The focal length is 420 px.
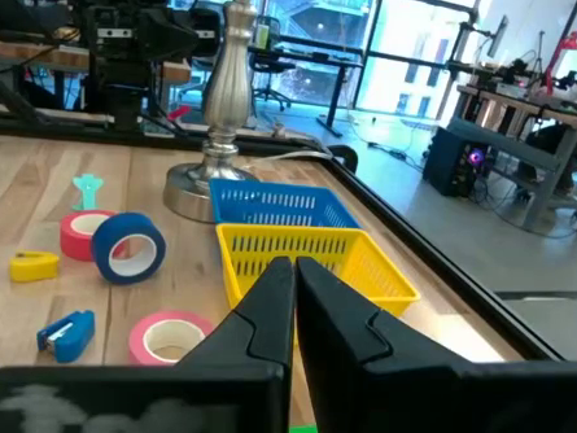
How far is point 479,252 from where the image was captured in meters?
2.788

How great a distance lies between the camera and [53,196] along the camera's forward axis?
49.0cm

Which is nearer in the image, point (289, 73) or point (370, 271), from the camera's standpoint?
point (370, 271)

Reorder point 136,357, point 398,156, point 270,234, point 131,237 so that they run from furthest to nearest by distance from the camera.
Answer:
1. point 398,156
2. point 270,234
3. point 131,237
4. point 136,357

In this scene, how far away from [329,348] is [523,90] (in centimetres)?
397.6

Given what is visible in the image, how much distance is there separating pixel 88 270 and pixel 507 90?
12.737 feet

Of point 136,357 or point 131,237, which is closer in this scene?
point 136,357

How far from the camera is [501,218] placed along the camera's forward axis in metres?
3.420

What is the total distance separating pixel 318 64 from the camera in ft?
15.026

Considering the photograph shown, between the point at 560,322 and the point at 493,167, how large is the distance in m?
1.735

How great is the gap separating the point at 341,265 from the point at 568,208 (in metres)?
3.688

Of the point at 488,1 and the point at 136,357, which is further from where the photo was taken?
the point at 488,1

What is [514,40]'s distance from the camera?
403.4 cm

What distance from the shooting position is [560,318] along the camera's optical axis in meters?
2.241

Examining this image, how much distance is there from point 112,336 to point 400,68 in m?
4.884

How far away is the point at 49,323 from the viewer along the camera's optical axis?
31.0 cm

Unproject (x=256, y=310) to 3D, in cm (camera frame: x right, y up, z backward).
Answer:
(-0.6, -1.7, -7.7)

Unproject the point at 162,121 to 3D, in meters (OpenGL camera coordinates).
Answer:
(-0.229, 0.173, -0.752)

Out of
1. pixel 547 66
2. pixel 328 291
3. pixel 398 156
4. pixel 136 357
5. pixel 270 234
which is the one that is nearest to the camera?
pixel 328 291

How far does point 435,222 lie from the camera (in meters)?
3.103

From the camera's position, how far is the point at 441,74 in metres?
4.736

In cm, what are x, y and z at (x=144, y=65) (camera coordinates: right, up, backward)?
(-18.4, 19.3, -52.4)

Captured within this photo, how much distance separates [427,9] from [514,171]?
6.607 ft
